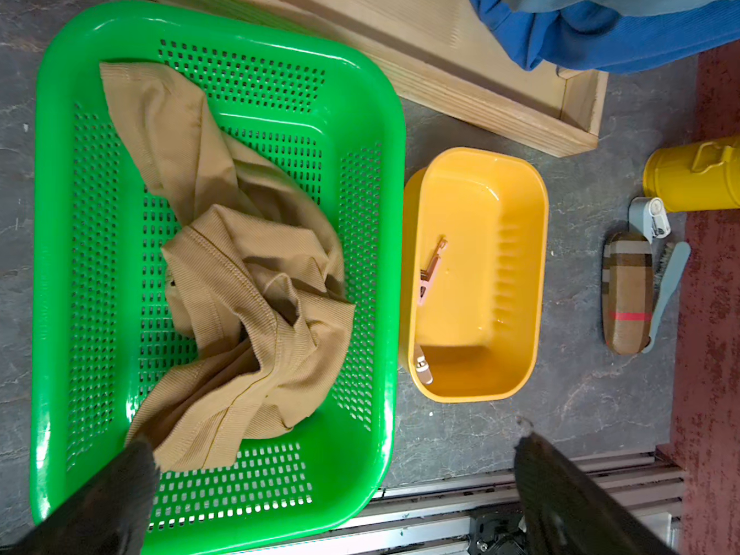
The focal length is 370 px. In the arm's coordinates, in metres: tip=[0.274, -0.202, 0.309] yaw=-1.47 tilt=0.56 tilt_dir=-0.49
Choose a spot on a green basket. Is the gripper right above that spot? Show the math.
Green basket: pixel (302, 96)
Going straight down, the gripper lands at: (254, 321)
Error right in the image ≈ 0.055 m
Error up in the image ≈ 0.181 m
Image right, in the arm's axes = (cos(yaw), sin(yaw)) = (cos(-1.47), sin(-1.47)) = (0.101, -0.995)
Image up, in the arm's axes = (-sin(yaw), cos(yaw)) = (0.995, 0.101)
Move = error right × image right + error up × image up = 0.055 × (0.101, -0.995) + 0.181 × (0.995, 0.101) = (0.186, -0.036) m
Goal = tip + move = (0.274, -0.202) + (0.186, -0.036) = (0.460, -0.238) m
Length of the move = √(0.186² + (-0.036)²) = 0.189 m
Lined up (within 0.02 m)? 0.189 ≥ 0.02, so no
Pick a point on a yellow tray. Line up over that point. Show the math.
Yellow tray: pixel (478, 202)
Going straight down, the gripper lands at: (254, 321)
Error right in the image ≈ 0.286 m
Error up in the image ≈ 0.098 m
Image right, in the arm's axes = (cos(yaw), sin(yaw)) = (cos(-1.47), sin(-1.47)) = (0.101, -0.995)
Image up, in the arm's axes = (-sin(yaw), cos(yaw)) = (0.995, 0.101)
Move = error right × image right + error up × image up = 0.286 × (0.101, -0.995) + 0.098 × (0.995, 0.101) = (0.126, -0.275) m
Goal = tip + move = (0.274, -0.202) + (0.126, -0.275) = (0.400, -0.477) m
Length of the move = √(0.126² + (-0.275)²) = 0.302 m
Lined up to begin with (within 0.02 m)? 0.302 ≥ 0.02, so no
